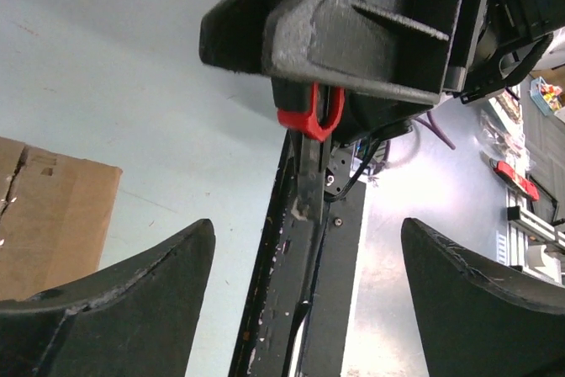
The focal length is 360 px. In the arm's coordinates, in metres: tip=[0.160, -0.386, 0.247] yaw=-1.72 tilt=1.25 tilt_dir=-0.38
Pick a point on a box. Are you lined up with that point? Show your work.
Box: at (34, 194)
Where the gripper would land, going straight down: (163, 260)
Offset right in the image ≈ -0.099 m
Offset up in the image ≈ 0.022 m
Image right, in the arm's axes = (cos(yaw), sin(yaw)) = (cos(-1.72), sin(-1.72)) = (-0.149, -0.989)
Image up, in the arm's axes = (-sin(yaw), cos(yaw)) = (0.989, -0.149)
Move = offset right · image right + offset up · image up = -0.099 · (-0.149, -0.989) + 0.022 · (0.989, -0.149) = (0.037, 0.095) m
Target = tip + move = (0.160, -0.386) + (0.037, 0.095) = (0.197, -0.291) m
Distance to move = √(0.037² + 0.095²) = 0.102 m
Lined up (within 0.02 m)? 0.102 ≥ 0.02, so no
